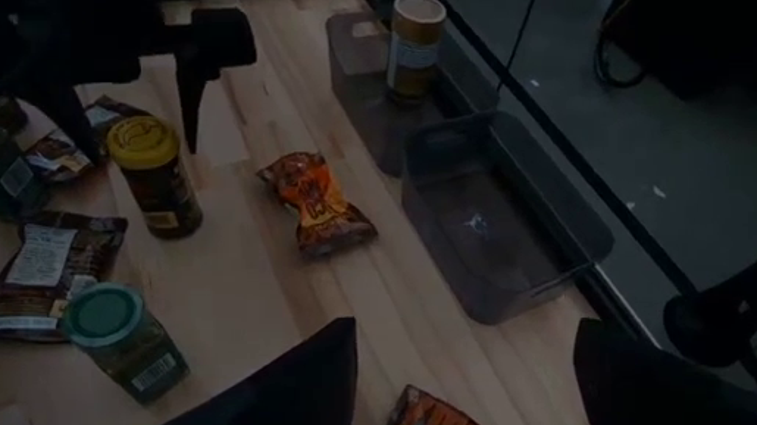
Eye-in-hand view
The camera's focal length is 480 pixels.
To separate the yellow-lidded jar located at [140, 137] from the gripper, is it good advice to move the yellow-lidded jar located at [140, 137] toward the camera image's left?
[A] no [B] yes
[B] yes
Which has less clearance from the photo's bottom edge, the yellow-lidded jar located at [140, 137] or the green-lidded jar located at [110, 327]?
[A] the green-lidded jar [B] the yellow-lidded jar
[A] the green-lidded jar
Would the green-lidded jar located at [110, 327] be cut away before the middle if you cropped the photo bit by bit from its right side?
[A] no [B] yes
[A] no
